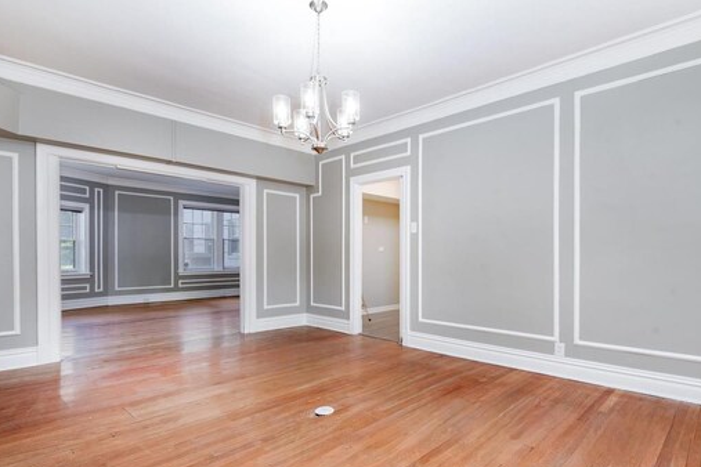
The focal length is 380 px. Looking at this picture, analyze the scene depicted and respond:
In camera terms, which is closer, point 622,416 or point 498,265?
point 622,416

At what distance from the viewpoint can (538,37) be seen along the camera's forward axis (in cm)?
306

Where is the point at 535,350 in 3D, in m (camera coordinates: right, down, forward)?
(1.75, 1.11, 3.46)

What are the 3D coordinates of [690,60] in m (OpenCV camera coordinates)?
(2.57, -1.30, 2.82)

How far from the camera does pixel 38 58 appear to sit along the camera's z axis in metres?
3.51

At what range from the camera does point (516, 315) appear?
3.61 m

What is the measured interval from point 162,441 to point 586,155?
152 inches

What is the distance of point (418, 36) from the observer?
120 inches

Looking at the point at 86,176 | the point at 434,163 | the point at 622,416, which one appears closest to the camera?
the point at 622,416

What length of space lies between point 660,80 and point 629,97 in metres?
0.21

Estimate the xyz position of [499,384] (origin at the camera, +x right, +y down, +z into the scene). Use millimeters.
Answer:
(1288, 1305, 3146)

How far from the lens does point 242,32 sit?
3046 millimetres

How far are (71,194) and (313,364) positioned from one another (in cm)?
665

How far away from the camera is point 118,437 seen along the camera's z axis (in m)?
2.30

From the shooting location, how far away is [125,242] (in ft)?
27.5

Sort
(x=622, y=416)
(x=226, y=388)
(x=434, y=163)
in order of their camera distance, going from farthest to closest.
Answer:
(x=434, y=163) > (x=226, y=388) > (x=622, y=416)

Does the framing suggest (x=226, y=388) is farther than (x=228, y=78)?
No

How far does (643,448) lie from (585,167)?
2.20 meters

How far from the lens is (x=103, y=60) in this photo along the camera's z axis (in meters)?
3.49

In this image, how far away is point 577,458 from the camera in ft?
6.51

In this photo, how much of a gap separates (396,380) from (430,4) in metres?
2.95

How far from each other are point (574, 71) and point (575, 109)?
0.34 meters

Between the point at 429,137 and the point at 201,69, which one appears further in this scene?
the point at 429,137
